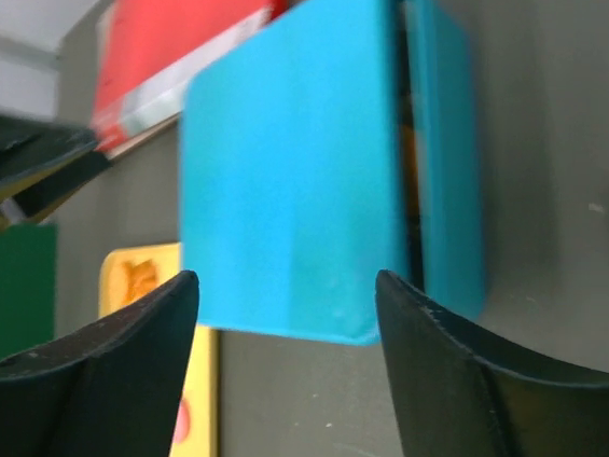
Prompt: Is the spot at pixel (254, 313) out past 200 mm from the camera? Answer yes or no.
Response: yes

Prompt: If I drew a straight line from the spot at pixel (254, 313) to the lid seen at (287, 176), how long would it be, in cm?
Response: About 8.1 cm.

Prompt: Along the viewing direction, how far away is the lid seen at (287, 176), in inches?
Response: Around 9.2 in.

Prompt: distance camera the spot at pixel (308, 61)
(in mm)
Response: Its depth is about 227 mm.

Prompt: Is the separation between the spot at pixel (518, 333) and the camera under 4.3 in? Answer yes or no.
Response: no

